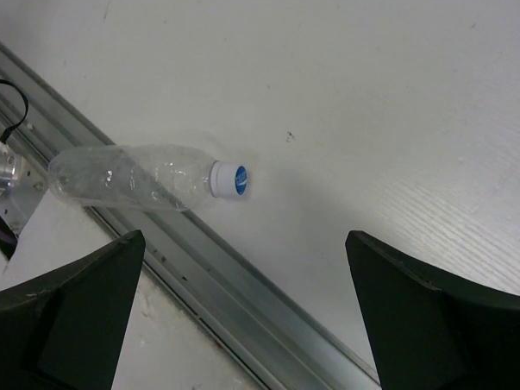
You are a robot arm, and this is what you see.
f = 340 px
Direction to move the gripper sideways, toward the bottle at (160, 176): left.
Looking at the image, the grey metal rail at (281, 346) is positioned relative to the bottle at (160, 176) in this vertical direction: down.
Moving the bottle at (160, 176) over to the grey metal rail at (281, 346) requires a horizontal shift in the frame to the right.
